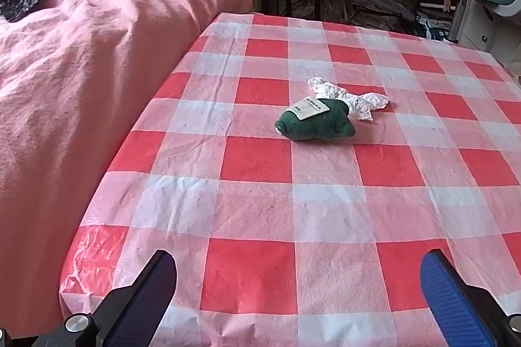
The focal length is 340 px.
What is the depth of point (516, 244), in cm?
22.8
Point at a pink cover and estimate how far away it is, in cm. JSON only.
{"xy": [299, 247], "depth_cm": 21.7}
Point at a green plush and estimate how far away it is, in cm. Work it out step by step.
Position in the image: (330, 125)
Endpoints: (277, 120), (348, 118)
Size in the image = √((348 - 277)² + (120 - 118)²) = 71 px
Physical size ≈ 6.3 cm
Distance from the camera = focal length × physical size / size in the image = 340 × 6.3 / 71 = 30.2 cm
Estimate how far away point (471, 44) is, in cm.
116.6
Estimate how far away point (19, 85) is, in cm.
23.9
